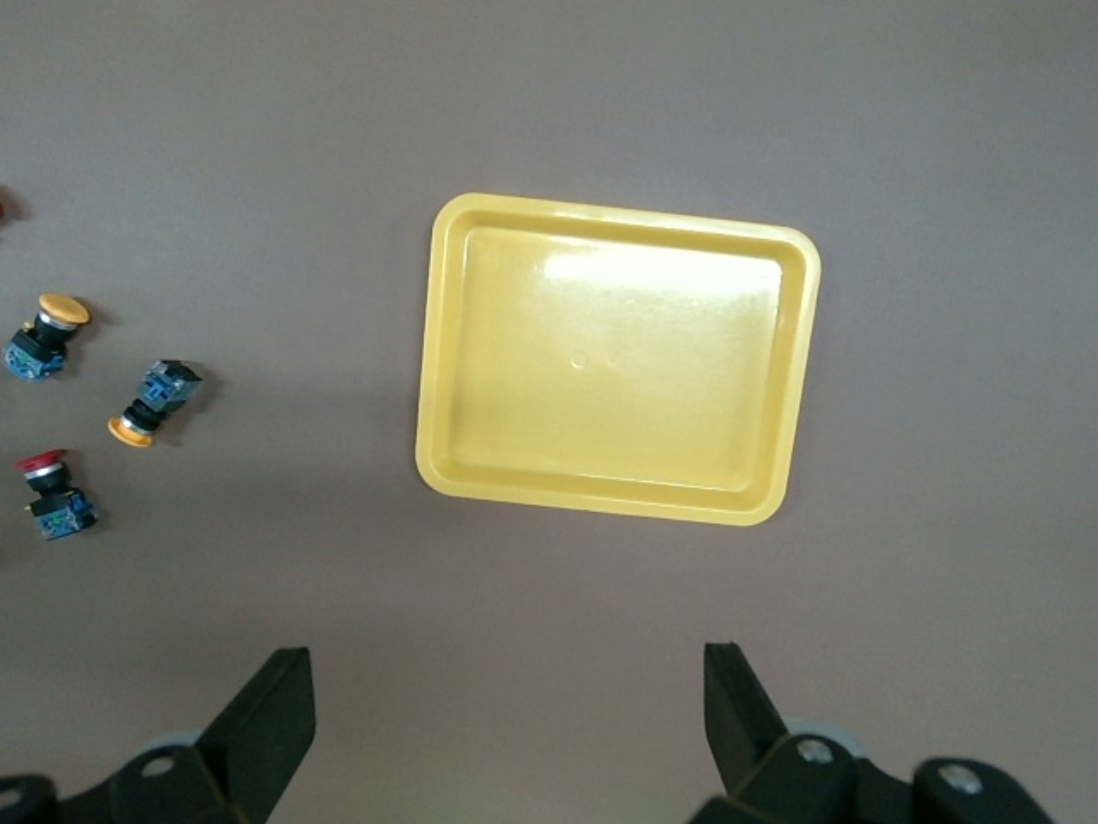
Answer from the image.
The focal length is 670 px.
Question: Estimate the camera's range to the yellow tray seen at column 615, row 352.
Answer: 23.7 inches.

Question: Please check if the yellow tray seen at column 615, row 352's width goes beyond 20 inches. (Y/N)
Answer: N.

